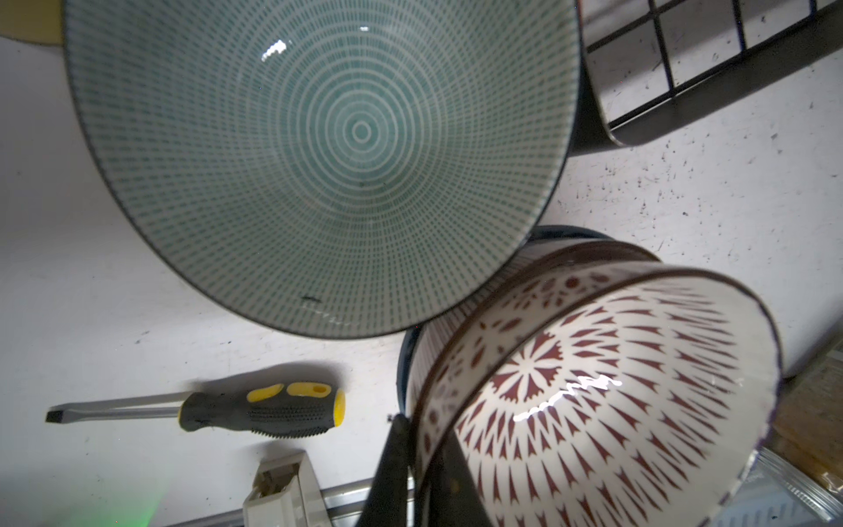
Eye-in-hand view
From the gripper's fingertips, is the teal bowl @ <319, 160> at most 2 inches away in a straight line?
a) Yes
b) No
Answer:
b
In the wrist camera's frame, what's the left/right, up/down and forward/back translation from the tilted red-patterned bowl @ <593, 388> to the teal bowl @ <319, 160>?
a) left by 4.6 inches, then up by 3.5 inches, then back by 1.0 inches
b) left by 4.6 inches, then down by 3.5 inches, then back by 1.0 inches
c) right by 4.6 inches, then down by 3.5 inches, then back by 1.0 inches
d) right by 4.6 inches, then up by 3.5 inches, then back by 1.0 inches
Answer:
a
